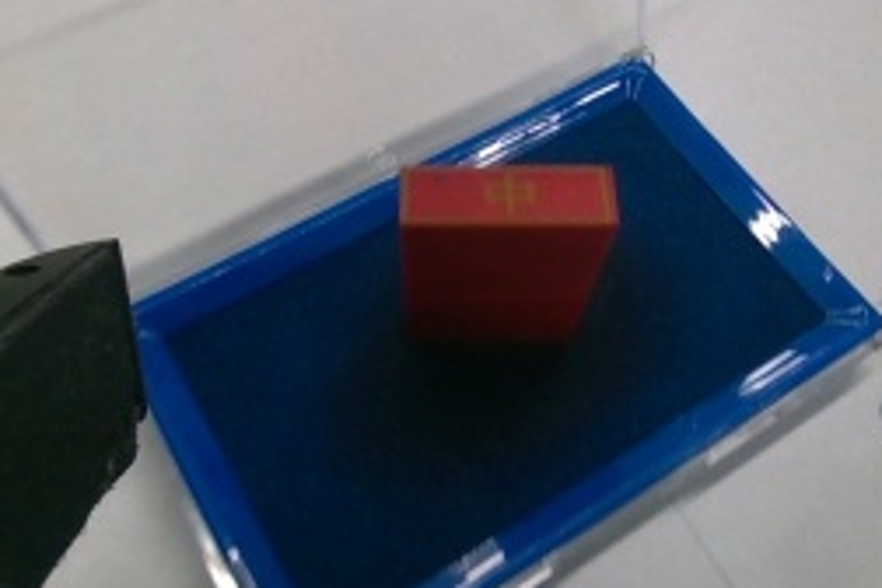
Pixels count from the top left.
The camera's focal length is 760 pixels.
(1) Tell me how wide the small red block located at (509,250) is. Tell me briefly.
Solution: My estimate is 3.3 centimeters.
